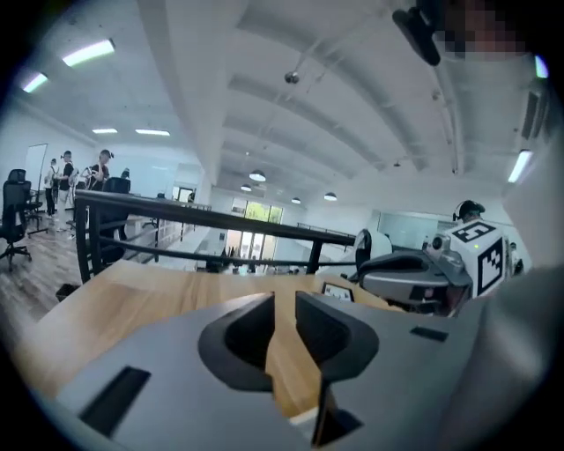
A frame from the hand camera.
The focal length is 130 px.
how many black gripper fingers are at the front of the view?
there are two black gripper fingers.
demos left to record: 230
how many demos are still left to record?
230 demos
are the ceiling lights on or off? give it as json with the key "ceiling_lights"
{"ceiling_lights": "on"}
What's nearer the camera in this picture, point <276, 230> or point <334, 320>?
point <334, 320>
How far from the camera would you say the dark railing at <221, 225> is? No need to be exact. Spell it out.
sixty-three centimetres
what's the real distance point <334, 320> to the dark railing at <221, 225>
No need to be exact. Spell it out.
sixty-six centimetres
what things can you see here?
there's a gripper with black fingers, a wooden surface, a dark railing, another device with a black and white marker cube, office chairs and some people in the background.
